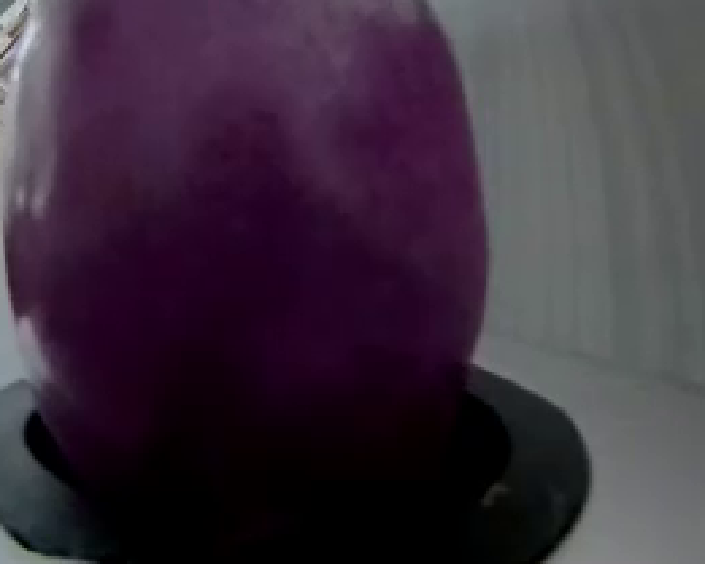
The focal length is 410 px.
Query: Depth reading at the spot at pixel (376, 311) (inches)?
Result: 3.4
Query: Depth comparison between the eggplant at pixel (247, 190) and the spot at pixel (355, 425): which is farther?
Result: spot at pixel (355, 425)
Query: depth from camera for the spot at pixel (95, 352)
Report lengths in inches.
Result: 3.0
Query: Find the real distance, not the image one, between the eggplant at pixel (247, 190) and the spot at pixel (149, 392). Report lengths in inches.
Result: 1.8
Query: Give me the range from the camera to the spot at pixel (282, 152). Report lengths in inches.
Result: 2.6
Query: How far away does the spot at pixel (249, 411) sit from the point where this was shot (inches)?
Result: 3.4
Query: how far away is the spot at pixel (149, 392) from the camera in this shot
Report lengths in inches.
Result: 3.2
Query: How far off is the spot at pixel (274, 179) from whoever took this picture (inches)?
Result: 2.6
